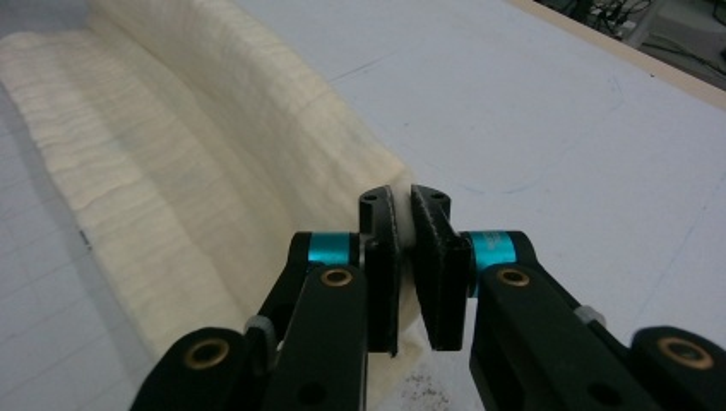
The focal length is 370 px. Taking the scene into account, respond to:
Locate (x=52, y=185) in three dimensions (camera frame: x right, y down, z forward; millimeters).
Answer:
(-149, -9, 178)

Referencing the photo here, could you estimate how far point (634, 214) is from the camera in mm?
193

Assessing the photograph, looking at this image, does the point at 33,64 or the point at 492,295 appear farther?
the point at 33,64

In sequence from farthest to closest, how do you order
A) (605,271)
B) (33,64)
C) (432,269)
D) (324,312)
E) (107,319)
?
(33,64) > (605,271) > (107,319) > (432,269) > (324,312)

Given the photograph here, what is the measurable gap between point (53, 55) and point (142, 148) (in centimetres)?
11.2

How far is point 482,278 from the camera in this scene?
2.78 inches

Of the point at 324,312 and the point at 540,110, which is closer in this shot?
the point at 324,312

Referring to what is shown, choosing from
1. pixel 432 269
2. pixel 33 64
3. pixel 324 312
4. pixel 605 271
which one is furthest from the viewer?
pixel 33 64

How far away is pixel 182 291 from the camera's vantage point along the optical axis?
145mm

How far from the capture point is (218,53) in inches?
7.17

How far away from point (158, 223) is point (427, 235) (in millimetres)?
134

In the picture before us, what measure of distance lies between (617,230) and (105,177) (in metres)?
0.255

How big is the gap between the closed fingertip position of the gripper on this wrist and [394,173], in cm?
2.2

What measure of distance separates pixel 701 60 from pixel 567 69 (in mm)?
1872

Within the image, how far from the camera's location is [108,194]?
17.5cm

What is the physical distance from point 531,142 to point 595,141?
0.042 m

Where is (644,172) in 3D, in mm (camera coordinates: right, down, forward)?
(163, -19, 213)

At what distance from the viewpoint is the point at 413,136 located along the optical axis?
0.217 m

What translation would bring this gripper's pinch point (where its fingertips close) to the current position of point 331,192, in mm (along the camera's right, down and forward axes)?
(-20, -11, 23)

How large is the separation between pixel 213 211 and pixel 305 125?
0.064 metres

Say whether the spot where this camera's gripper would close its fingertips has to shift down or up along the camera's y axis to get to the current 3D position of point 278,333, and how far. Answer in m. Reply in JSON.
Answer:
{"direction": "down", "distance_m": 0.017}

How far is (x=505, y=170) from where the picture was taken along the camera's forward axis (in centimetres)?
20.6

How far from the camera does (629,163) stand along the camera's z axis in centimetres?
21.7

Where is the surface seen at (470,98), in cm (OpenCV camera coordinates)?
(7.0, -6.9, 24.2)

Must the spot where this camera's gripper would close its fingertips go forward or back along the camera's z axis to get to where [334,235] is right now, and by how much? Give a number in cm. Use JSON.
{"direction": "back", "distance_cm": 2.6}

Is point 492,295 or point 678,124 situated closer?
point 492,295

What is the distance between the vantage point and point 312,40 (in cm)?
27.1
